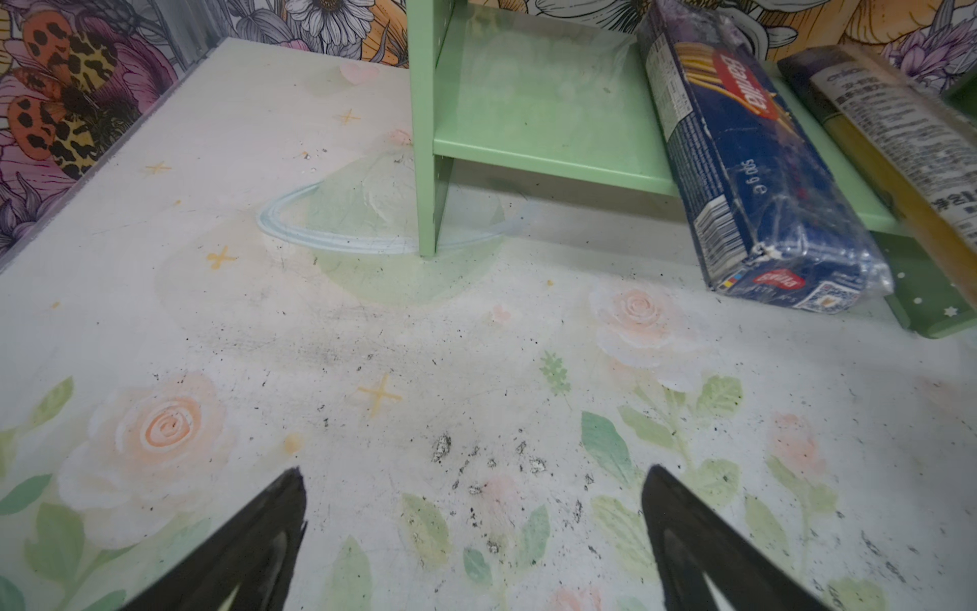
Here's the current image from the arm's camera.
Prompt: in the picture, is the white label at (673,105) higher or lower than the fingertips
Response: In the picture, the white label at (673,105) appears higher than the fingertips.

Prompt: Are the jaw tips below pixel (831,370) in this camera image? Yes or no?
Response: Yes.

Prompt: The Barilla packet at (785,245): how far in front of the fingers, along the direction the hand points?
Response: Around 8.6 cm forward.

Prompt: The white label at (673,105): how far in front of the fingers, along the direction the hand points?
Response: Around 20.0 cm forward.

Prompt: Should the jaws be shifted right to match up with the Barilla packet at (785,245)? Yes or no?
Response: Yes

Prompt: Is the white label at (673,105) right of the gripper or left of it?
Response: right

